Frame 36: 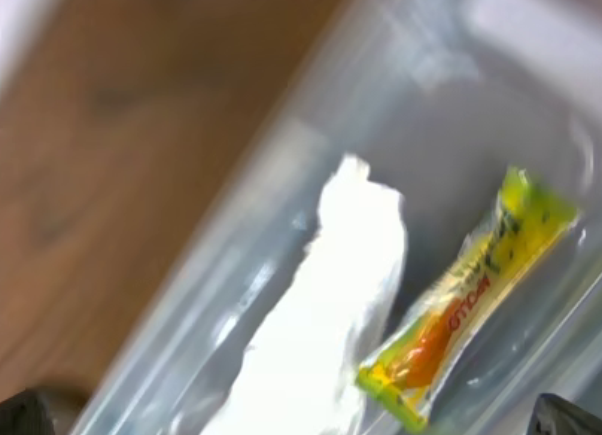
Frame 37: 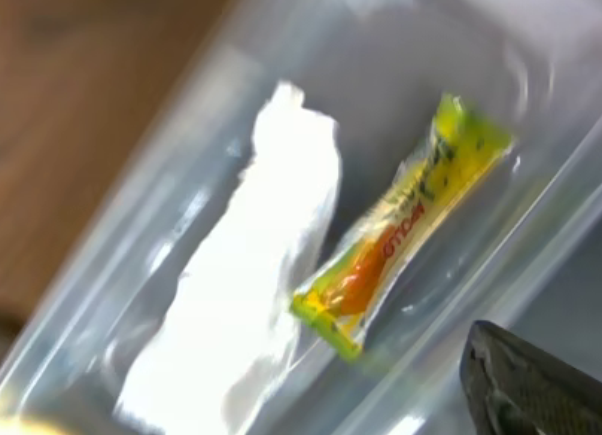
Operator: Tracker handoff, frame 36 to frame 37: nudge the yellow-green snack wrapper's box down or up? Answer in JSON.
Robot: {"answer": "up"}
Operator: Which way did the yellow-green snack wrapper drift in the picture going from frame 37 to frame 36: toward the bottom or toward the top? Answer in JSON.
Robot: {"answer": "toward the bottom"}
